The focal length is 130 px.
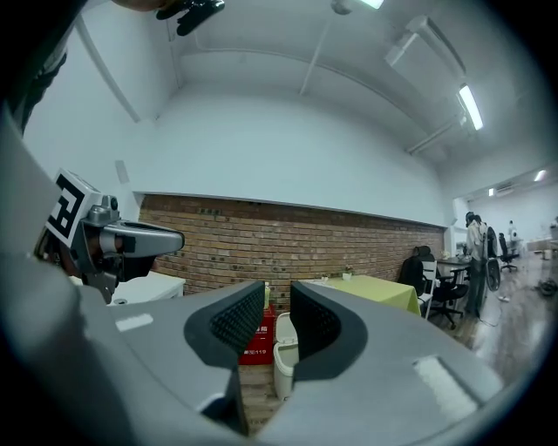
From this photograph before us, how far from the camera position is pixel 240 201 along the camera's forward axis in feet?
3.835

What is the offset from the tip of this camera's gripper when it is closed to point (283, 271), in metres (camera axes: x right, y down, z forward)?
(0.042, 0.419, 1.025)

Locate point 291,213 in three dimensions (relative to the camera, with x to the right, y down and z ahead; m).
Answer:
(0.111, -0.048, 1.241)

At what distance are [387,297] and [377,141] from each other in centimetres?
203.3

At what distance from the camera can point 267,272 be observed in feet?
3.624

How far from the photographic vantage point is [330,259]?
1.231m

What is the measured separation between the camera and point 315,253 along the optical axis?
3.987ft

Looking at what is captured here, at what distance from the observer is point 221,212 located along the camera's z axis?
3.683ft

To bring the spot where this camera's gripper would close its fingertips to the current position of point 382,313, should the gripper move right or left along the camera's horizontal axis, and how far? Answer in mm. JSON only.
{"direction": "right", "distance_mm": 61}

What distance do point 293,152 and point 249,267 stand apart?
1149 mm

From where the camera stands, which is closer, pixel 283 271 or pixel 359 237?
pixel 283 271

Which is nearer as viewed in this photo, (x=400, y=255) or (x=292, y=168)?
(x=292, y=168)

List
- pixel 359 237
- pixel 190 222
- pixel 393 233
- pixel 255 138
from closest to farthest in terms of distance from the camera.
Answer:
pixel 190 222, pixel 255 138, pixel 359 237, pixel 393 233

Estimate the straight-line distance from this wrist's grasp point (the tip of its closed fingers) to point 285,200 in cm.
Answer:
101.3

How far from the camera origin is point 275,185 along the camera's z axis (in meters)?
1.101

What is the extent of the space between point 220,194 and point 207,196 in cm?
12.0

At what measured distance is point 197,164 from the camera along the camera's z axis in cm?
100.3

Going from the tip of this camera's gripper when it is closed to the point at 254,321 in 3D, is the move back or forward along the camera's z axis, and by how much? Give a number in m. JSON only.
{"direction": "back", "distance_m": 0.019}

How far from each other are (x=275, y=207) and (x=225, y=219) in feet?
1.526

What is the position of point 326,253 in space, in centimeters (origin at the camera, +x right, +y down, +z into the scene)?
(46.0, 33.8, 123.6)

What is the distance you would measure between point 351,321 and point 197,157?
4.525 ft

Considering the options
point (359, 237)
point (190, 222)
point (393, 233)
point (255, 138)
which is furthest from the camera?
point (393, 233)

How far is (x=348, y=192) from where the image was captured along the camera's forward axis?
1.235m

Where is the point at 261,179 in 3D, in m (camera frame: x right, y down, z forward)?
(-0.153, -0.332, 1.088)

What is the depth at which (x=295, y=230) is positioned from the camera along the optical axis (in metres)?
1.219

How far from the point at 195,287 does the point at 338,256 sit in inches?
54.53

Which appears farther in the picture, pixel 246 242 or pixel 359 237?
pixel 359 237
